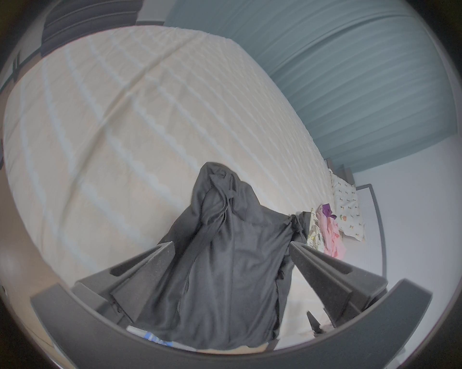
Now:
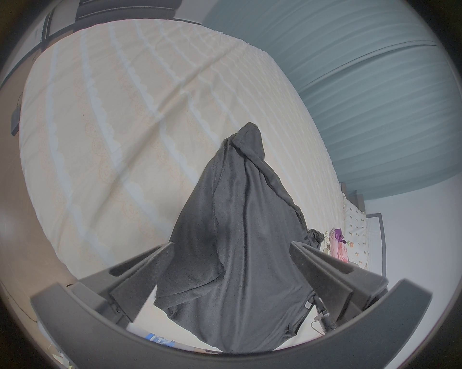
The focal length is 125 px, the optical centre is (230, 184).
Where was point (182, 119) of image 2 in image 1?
[127, 118]
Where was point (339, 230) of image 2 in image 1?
[327, 205]
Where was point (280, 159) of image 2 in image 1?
[243, 140]
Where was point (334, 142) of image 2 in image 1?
[313, 120]
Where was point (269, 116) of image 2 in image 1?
[227, 99]
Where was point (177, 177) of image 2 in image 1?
[124, 172]
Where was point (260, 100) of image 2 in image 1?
[216, 86]
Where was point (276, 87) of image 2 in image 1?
[239, 70]
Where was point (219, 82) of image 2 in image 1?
[167, 76]
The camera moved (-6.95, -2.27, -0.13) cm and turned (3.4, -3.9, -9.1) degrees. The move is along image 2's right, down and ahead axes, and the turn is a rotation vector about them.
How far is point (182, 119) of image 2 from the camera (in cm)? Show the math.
Match in image 1: (127, 118)
Lens distortion: too large to triangulate
Depth by eye ≈ 18.2 cm
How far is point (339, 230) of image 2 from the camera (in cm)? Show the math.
Match in image 1: (327, 205)
Lens distortion: too large to triangulate
Depth by eye ≈ 56.9 cm
